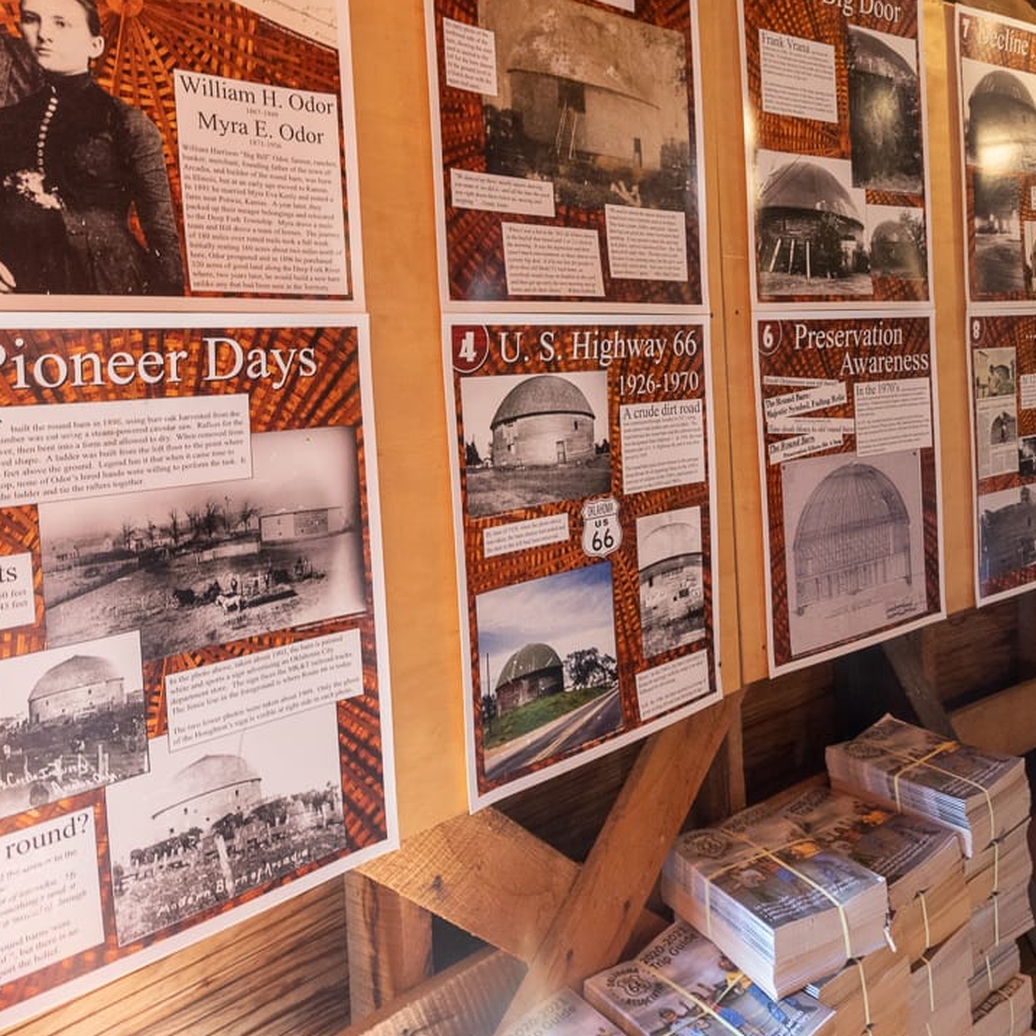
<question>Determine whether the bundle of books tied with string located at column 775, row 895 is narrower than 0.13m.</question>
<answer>No.</answer>
